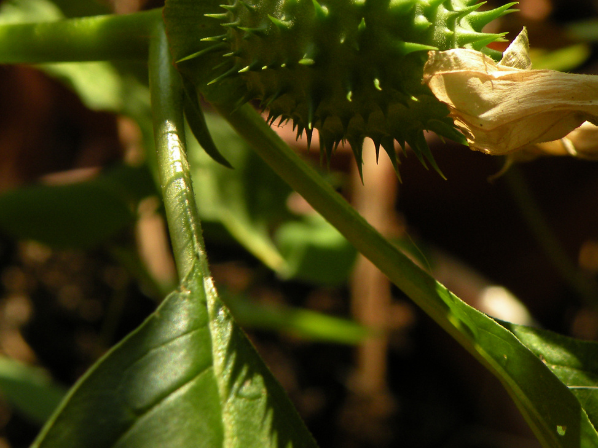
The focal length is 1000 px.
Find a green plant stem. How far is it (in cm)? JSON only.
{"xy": [174, 157], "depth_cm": 12.0}
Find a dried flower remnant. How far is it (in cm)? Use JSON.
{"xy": [562, 107], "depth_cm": 11.3}
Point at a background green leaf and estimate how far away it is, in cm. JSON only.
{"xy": [74, 208], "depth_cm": 19.7}
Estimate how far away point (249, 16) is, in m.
0.12
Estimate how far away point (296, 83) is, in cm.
11.6
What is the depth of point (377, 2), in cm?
11.5
